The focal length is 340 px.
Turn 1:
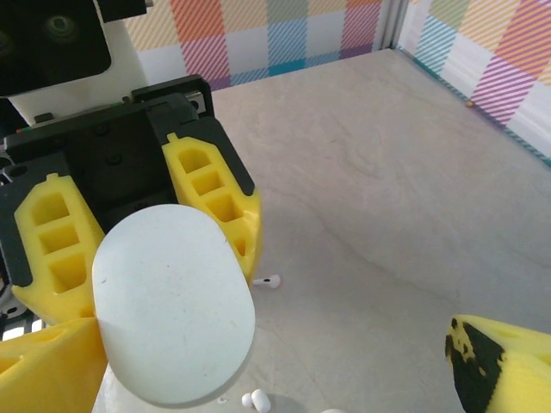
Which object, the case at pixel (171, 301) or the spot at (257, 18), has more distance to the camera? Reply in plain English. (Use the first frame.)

The spot at (257, 18) sits farther back.

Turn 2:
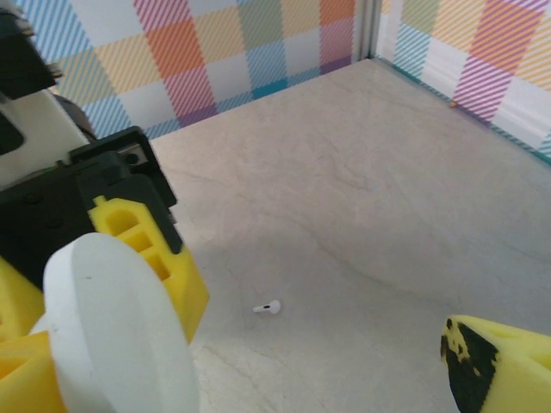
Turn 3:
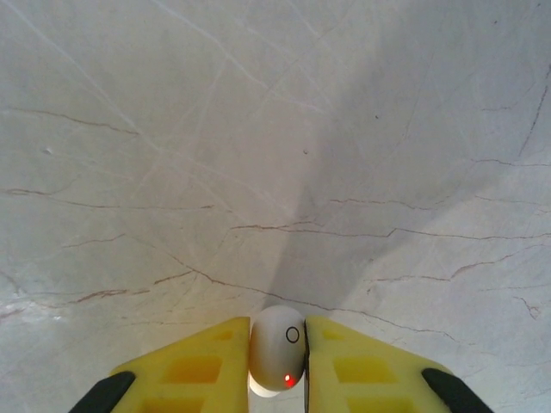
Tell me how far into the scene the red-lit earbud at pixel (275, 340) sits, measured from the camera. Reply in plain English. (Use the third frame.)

Roughly 83 mm.

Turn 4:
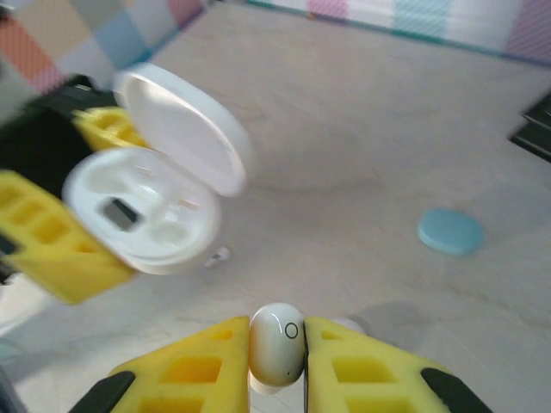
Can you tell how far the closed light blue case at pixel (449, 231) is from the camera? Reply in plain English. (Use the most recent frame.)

340 mm.

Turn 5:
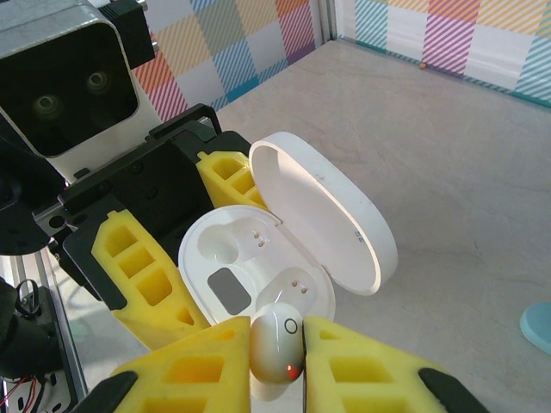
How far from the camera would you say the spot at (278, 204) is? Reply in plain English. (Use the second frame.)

Its depth is about 506 mm.

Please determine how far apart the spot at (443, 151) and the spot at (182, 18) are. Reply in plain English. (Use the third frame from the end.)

The distance is about 82 mm.

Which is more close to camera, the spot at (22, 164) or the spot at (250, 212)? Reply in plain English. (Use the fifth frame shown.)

The spot at (250, 212) is nearer.

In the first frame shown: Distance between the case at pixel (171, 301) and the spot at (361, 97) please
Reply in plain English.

I get 617 mm.

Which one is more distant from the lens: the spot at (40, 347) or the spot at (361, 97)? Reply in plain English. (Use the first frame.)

That would be the spot at (361, 97).

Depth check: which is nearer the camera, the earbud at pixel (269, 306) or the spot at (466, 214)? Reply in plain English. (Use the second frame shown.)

The earbud at pixel (269, 306) is closer to the camera.

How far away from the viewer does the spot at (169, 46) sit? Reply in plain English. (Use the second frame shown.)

It's 608 mm away.

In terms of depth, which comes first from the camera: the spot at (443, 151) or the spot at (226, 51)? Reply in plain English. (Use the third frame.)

The spot at (226, 51) is closer.

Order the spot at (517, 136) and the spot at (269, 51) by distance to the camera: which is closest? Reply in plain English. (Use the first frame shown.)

It looks like the spot at (517, 136) is nearer.

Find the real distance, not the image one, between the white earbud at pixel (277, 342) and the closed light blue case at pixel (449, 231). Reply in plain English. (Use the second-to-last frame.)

Estimated: 313 mm.

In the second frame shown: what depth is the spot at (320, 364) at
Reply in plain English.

The spot at (320, 364) sits about 356 mm away.

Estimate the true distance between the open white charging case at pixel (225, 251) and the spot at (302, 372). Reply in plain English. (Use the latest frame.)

Looks like 47 mm.

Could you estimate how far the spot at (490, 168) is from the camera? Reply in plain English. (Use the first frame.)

The depth is 509 mm.

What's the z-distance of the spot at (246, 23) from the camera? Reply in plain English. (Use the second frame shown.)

That's 642 mm.

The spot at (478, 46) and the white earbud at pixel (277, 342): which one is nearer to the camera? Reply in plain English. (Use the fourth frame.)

the white earbud at pixel (277, 342)

